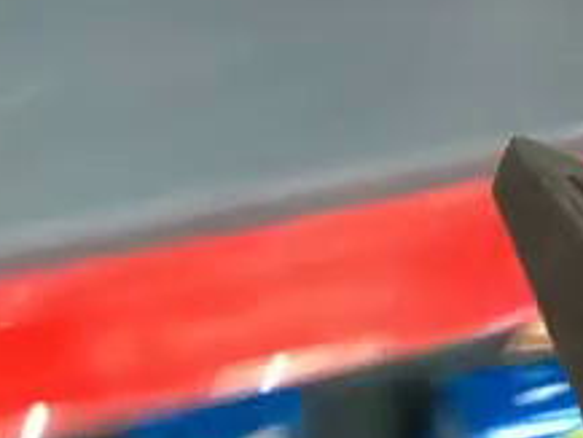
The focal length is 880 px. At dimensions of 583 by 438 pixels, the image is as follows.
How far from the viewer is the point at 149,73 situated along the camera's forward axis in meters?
0.24

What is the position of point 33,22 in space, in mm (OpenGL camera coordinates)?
(-75, 58, -247)

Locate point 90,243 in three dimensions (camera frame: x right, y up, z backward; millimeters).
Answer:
(-46, -6, -197)

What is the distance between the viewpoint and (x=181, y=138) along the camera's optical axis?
0.726 ft

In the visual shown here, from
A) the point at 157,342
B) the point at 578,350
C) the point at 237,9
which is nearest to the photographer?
the point at 578,350

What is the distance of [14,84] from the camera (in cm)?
22.8

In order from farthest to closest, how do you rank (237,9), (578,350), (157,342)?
1. (237,9)
2. (157,342)
3. (578,350)

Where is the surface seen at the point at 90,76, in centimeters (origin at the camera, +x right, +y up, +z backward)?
(-5.5, 3.9, -23.4)

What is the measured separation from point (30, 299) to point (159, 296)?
3.1 cm

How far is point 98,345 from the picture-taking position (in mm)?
204

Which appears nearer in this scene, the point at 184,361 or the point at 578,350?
the point at 578,350

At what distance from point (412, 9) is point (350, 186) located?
3.04 inches

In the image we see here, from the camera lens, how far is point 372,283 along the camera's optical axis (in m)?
0.23

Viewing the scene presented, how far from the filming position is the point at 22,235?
0.634 feet

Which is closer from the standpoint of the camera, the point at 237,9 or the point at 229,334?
the point at 229,334

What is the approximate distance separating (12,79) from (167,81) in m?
0.04

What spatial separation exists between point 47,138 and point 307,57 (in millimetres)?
77

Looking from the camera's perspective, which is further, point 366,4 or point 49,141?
point 366,4

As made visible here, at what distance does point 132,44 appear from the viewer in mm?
245

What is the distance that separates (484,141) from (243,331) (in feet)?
0.25

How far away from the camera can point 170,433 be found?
477 millimetres

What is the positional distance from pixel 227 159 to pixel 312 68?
4.5cm

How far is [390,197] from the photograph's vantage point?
224mm
